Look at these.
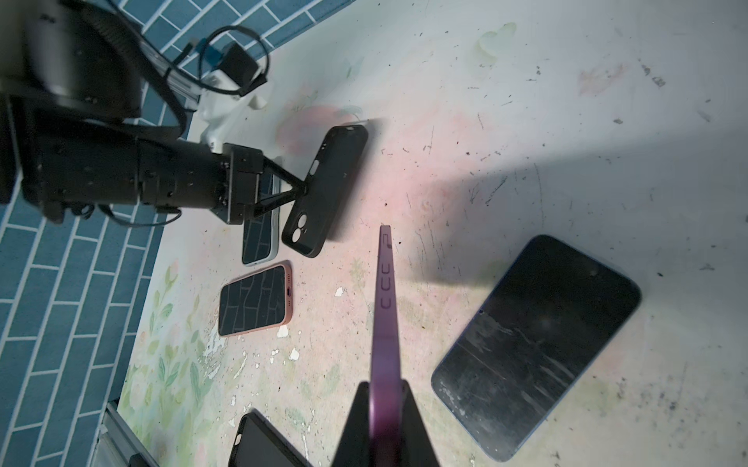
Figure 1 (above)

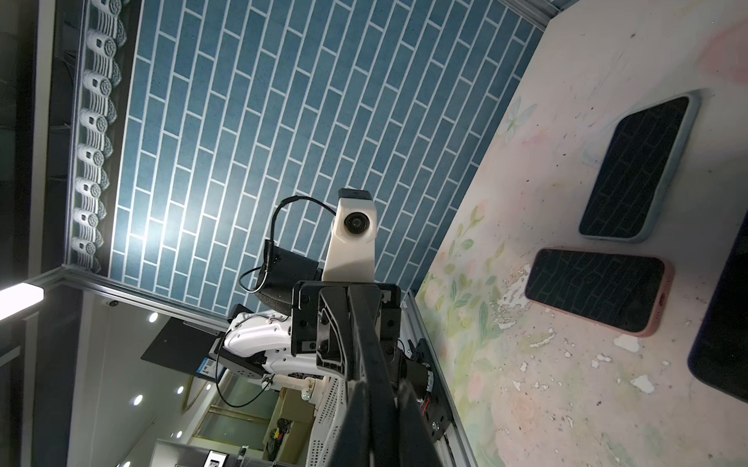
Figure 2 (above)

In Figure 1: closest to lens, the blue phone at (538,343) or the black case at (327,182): the blue phone
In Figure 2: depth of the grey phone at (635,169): 29 cm
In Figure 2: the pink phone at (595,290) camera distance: 29 cm
